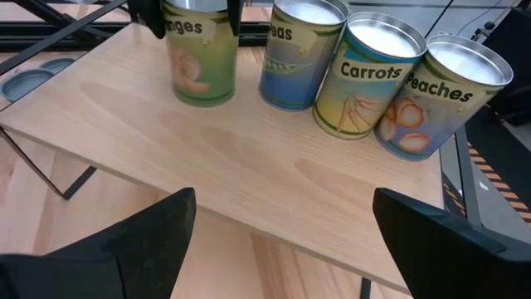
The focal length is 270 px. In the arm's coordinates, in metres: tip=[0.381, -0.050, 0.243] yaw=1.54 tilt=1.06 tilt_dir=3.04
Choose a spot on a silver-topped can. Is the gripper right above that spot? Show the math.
Silver-topped can: at (461, 74)
Going straight down, the gripper lands at: (259, 271)
Error right in the picture ≈ 0.138 m
Error up in the picture ≈ 0.116 m
Picture right, in the arm's axes = (cos(yaw), sin(yaw)) = (cos(1.54), sin(1.54)) = (0.031, 1.000)
Picture up, in the arm's axes = (-sin(yaw), cos(yaw)) = (-1.000, 0.031)
Move = error right × picture right + error up × picture up = 0.138 × (0.031, 1.000) + 0.116 × (-1.000, 0.031) = (-0.112, 0.142) m
Target = tip + move = (0.381, -0.050) + (-0.112, 0.142) = (0.269, 0.092) m
Length of the move = √((-0.112)² + 0.142²) = 0.181 m
Lined up (within 0.02 m)? 0.181 ≥ 0.02, so no
